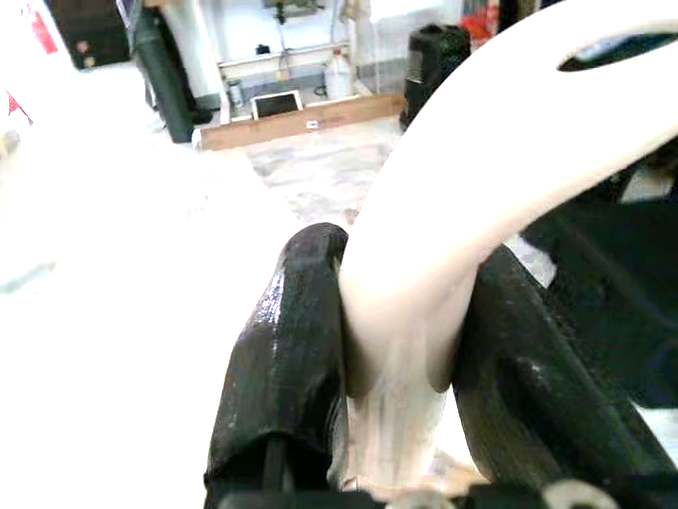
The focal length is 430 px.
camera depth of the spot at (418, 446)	9.4 cm
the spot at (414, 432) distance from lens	8.7 cm
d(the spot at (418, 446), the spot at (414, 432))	1.0 cm
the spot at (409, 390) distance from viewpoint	7.5 cm
